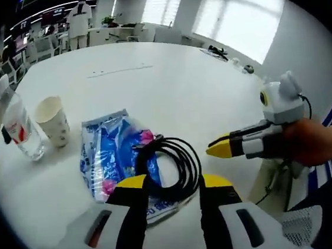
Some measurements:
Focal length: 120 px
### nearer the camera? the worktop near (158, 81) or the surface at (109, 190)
That's the surface at (109, 190).

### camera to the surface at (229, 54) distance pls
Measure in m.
Roughly 1.948 meters.

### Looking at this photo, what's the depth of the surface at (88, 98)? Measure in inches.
About 11.7 inches.

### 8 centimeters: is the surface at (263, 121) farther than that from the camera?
Yep

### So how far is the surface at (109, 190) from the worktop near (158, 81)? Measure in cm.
They're about 38.5 centimeters apart.

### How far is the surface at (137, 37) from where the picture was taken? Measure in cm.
The surface at (137, 37) sits about 250.0 centimeters away.

